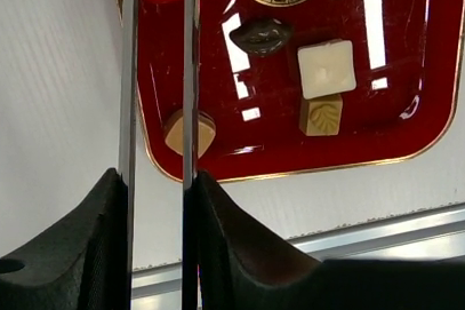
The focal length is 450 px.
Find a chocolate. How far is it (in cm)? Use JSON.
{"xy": [263, 36], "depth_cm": 23.1}
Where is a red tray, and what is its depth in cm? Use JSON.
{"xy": [406, 26], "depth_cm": 23.6}
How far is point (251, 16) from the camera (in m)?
0.236
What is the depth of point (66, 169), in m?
0.282
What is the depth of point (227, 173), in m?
0.260
